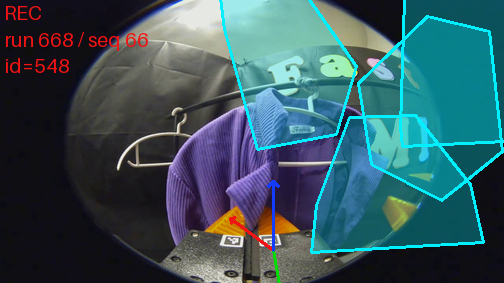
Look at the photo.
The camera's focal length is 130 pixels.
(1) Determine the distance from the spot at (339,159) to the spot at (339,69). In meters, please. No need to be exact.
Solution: 0.65 m
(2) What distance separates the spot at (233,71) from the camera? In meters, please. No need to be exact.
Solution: 0.86 m
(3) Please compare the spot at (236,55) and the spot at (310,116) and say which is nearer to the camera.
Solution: The spot at (310,116)
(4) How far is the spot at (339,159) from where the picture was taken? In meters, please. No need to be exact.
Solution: 0.21 m
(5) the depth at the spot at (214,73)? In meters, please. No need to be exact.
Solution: 0.69 m
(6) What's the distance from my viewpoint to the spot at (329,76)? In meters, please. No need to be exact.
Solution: 0.50 m
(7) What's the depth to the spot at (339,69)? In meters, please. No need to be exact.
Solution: 0.46 m
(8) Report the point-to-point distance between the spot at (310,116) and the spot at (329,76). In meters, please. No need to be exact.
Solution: 0.57 m
